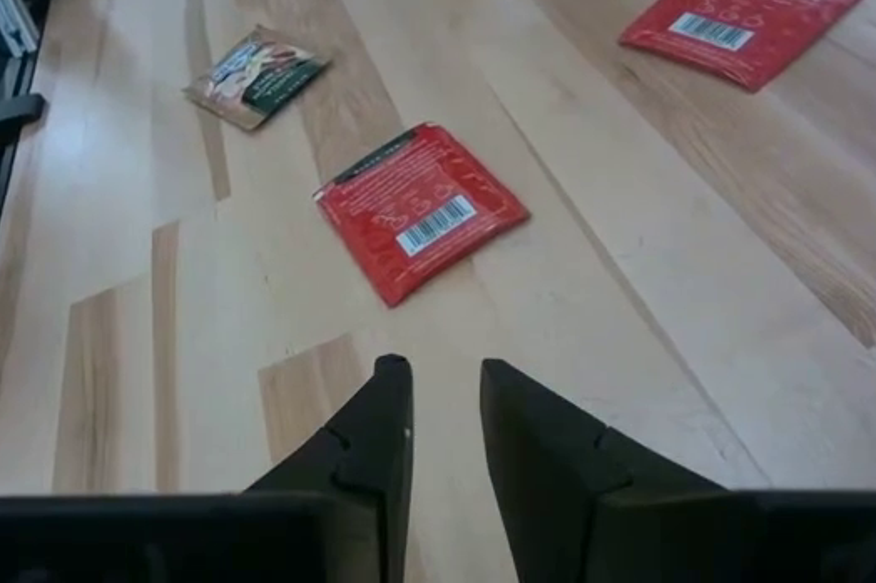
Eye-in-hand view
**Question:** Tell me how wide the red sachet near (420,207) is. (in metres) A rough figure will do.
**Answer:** About 0.06 metres across.

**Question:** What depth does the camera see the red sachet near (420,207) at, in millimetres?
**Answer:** Maybe 216 millimetres.

